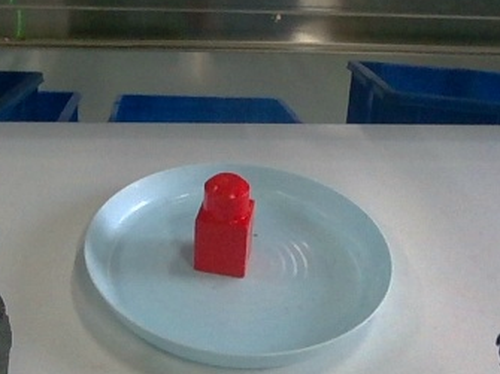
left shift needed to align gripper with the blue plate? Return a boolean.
false
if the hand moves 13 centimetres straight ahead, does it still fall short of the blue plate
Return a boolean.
true
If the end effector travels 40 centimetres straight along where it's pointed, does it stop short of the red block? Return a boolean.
false
